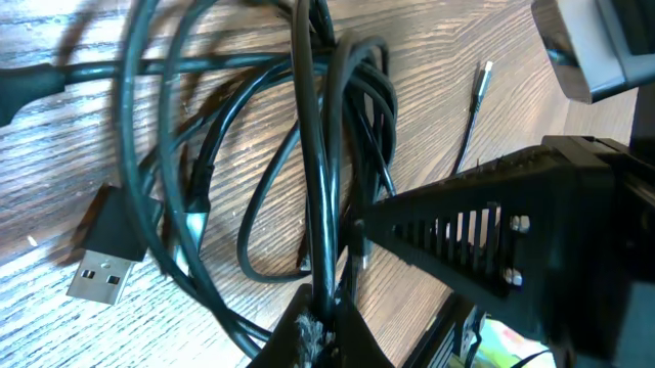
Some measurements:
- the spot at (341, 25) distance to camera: 15cm
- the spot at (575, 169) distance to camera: 10cm
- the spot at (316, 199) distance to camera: 7cm
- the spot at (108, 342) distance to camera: 11cm
